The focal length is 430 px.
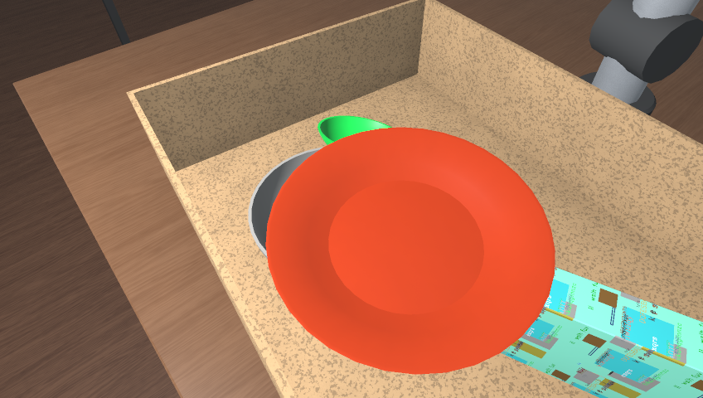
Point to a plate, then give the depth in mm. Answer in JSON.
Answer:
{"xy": [410, 250], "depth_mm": 344}

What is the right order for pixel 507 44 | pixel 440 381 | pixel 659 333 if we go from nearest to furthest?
pixel 659 333 < pixel 440 381 < pixel 507 44

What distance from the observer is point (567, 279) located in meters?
0.314

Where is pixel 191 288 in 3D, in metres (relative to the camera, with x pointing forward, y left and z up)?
(0.423, 0.158, -0.089)

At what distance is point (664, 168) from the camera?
0.402m

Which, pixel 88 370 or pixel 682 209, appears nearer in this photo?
pixel 682 209

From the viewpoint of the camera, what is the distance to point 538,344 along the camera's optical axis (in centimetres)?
33.4

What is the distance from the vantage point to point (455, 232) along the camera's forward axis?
1.160 feet

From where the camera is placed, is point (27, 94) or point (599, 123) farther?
point (27, 94)

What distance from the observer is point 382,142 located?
0.395 meters

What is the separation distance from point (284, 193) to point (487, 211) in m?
0.171

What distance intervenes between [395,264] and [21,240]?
1.613 meters

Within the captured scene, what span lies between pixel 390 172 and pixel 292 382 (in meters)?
0.200

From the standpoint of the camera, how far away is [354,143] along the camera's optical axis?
39.2cm

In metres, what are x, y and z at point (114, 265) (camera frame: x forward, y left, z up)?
(0.443, 0.246, -0.069)

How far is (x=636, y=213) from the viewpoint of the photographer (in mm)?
447

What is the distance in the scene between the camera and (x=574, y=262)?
1.414 feet

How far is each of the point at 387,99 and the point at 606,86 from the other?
0.931 ft
